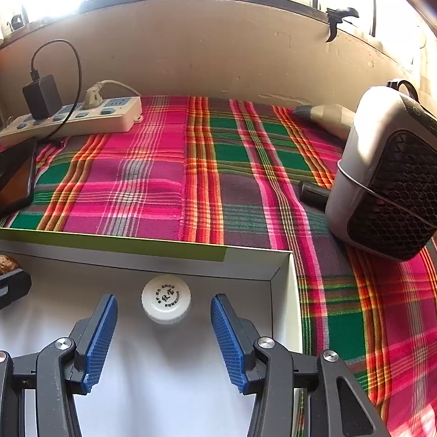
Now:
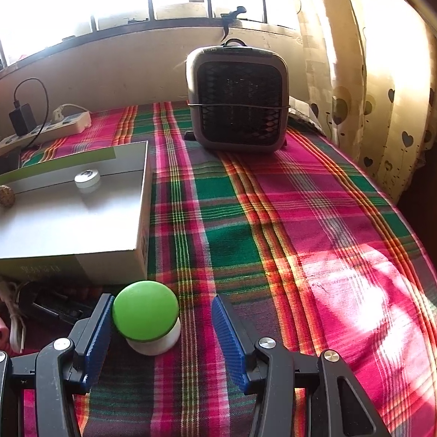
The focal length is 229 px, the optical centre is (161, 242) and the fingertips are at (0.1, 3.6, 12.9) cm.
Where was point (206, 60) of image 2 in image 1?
[403, 124]
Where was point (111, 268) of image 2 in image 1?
out of view
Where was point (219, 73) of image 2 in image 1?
[408, 153]
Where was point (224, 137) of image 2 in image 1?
[370, 241]
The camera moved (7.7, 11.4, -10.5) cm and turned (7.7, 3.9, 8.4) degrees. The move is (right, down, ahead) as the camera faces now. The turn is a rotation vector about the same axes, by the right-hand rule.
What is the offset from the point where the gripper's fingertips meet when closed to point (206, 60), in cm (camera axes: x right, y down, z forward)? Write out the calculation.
Match in image 1: (403, 124)
Lens distortion: too large to triangulate
Estimated depth: about 17.9 cm
Right of the camera: about 4.7 cm
Down from the camera: about -18.9 cm
Offset = (right, down, depth) - fingertips = (4.7, -18.9, 17.9) - (0.1, 3.6, 12.9) = (4.6, -22.5, 5.0) cm
Between the fingers? no
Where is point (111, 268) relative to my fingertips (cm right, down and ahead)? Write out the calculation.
Match in image 1: out of view, so can't triangulate
Estimated depth: about 13.6 cm
Right of the camera = (x - centre x) * depth / focal length = (111 - 161) * 13.6 / 229 = -3.0 cm
Down from the camera = (y - centre y) * depth / focal length = (268 - 242) * 13.6 / 229 = 1.5 cm
Offset = (right, down, depth) - fingertips = (-3.0, 1.5, 13.6) - (0.1, 3.6, 12.9) = (-3.1, -2.1, 0.7) cm
Between the fingers? maybe
